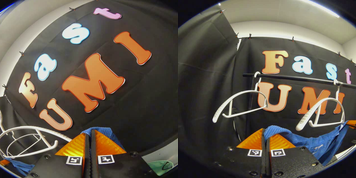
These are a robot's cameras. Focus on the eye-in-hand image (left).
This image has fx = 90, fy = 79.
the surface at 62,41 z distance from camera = 68.9 centimeters
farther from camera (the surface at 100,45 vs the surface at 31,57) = the surface at 31,57
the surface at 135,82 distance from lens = 56.4 centimeters
